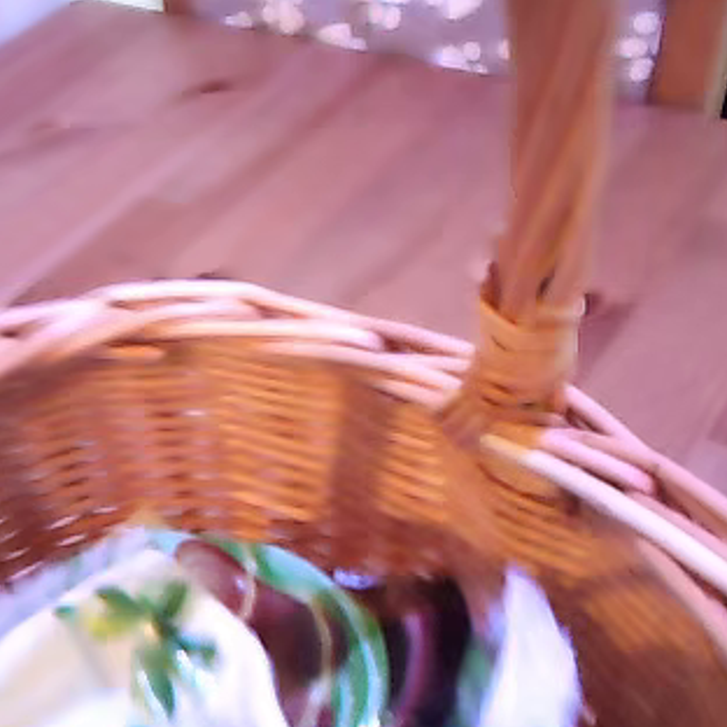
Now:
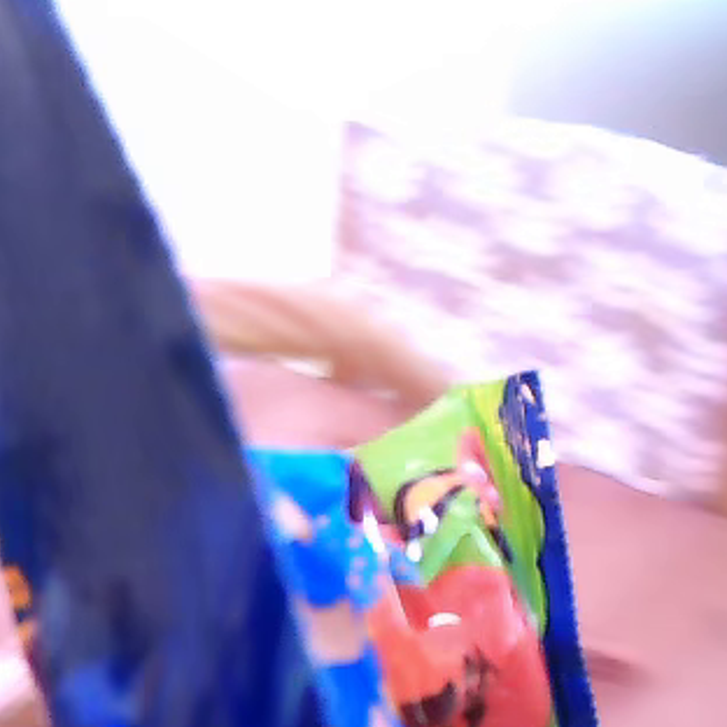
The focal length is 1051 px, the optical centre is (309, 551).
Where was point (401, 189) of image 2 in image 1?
out of view
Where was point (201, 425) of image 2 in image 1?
moved
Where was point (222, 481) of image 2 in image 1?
moved
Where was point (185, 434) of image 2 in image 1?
moved
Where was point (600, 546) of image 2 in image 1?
hidden
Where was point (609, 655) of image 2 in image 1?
hidden
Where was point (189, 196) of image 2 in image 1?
out of view
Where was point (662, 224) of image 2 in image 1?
out of view
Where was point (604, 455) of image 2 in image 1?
hidden
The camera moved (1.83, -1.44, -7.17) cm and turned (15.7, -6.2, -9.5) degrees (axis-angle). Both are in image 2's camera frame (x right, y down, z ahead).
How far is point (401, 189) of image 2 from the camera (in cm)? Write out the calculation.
Same point in image 1: out of view, so can't triangulate
Depth ≈ 66.5 cm
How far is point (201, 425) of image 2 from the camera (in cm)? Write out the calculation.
Same point in image 1: it moved, so can't triangulate
Depth ≈ 6.8 cm
